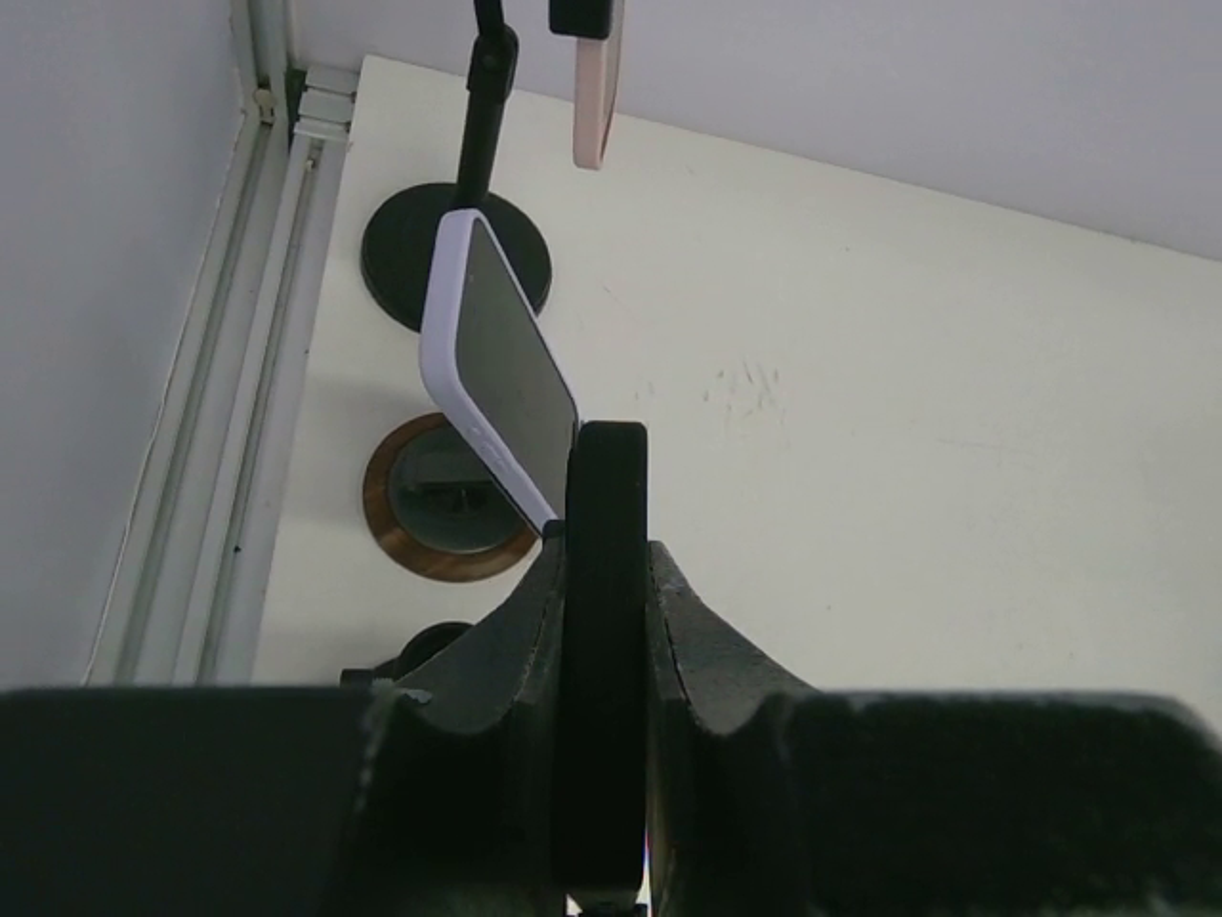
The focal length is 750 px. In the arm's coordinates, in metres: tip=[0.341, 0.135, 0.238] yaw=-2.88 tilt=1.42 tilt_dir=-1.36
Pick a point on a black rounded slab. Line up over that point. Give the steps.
Black rounded slab: at (608, 633)
Going straight down, the gripper lands at: (606, 556)
Gap right in the picture ≈ -0.009 m
Gap up in the picture ≈ -0.026 m
Picture right, in the arm's axes = (cos(yaw), sin(yaw)) = (cos(-2.88), sin(-2.88)) = (-0.966, -0.259)
Picture up, in the arm's axes = (-sin(yaw), cos(yaw)) = (0.259, -0.966)
Move = gap right × picture right + gap up × picture up = -0.009 × (-0.966, -0.259) + (-0.026) × (0.259, -0.966) = (0.002, 0.027) m
New position = tip + move = (0.341, 0.135) + (0.002, 0.027) = (0.343, 0.162) m
Distance to move = √(0.002² + 0.027²) = 0.027 m
Lined up before the move (within 0.02 m)? 0.027 ≥ 0.02, so no
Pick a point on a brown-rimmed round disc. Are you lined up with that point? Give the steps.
Brown-rimmed round disc: at (442, 507)
Going straight down, the gripper lands at: (606, 556)
Gap right in the picture ≈ -0.022 m
Gap up in the picture ≈ 0.108 m
Picture right, in the arm's axes = (cos(yaw), sin(yaw)) = (cos(-2.88), sin(-2.88)) = (-0.966, -0.259)
Picture up, in the arm's axes = (-sin(yaw), cos(yaw)) = (0.259, -0.966)
Move = gap right × picture right + gap up × picture up = -0.022 × (-0.966, -0.259) + 0.108 × (0.259, -0.966) = (0.049, -0.099) m
New position = tip + move = (0.341, 0.135) + (0.049, -0.099) = (0.390, 0.036) m
Distance to move = √(0.049² + (-0.099)²) = 0.110 m
Lined up (within 0.02 m)? 0.110 ≥ 0.02, so no
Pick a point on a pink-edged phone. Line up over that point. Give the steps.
Pink-edged phone: at (596, 96)
Going straight down, the gripper lands at: (606, 556)
Gap right in the picture ≈ 0.007 m
Gap up in the picture ≈ 0.216 m
Picture right, in the arm's axes = (cos(yaw), sin(yaw)) = (cos(-2.88), sin(-2.88)) = (-0.966, -0.259)
Picture up, in the arm's axes = (-sin(yaw), cos(yaw)) = (0.259, -0.966)
Move = gap right × picture right + gap up × picture up = 0.007 × (-0.966, -0.259) + 0.216 × (0.259, -0.966) = (0.049, -0.210) m
New position = tip + move = (0.341, 0.135) + (0.049, -0.210) = (0.390, -0.075) m
Distance to move = √(0.049² + (-0.210)²) = 0.216 m
Lined up before the move (within 0.02 m)? 0.216 ≥ 0.02, so no
